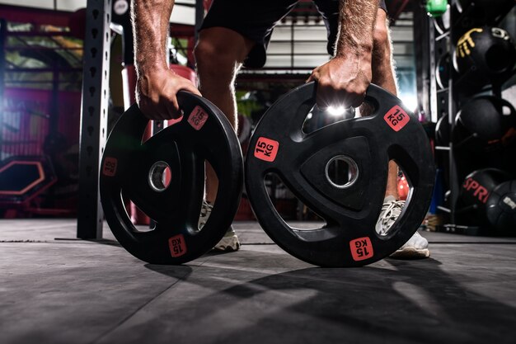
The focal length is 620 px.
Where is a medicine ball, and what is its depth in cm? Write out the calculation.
Pixel: (479, 194)
Edge pixels: (464, 223), (492, 168)
Apparent size = sqrt((492 - 464)^2 + (223 - 168)^2) = 62 px
Actual size: about 27.4 cm
Depth = focal length * actual size / apparent size = 620 * 27.4 / 62 = 274.0 cm
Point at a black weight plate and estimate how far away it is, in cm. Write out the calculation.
Pixel: (327, 198)
Edge pixels: (245, 165), (431, 190)
Apparent size = sqrt((431 - 245)^2 + (190 - 165)^2) = 188 px
Actual size: about 38.2 cm
Depth = focal length * actual size / apparent size = 620 * 38.2 / 188 = 126.0 cm
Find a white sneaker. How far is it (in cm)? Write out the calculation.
Pixel: (387, 222)
Edge pixels: (383, 200), (419, 258)
Apparent size = sqrt((419 - 383)^2 + (258 - 200)^2) = 68 px
Actual size: about 16.1 cm
Depth = focal length * actual size / apparent size = 620 * 16.1 / 68 = 146.8 cm
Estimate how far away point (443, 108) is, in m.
3.343
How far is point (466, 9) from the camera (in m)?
2.952
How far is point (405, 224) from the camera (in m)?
1.271
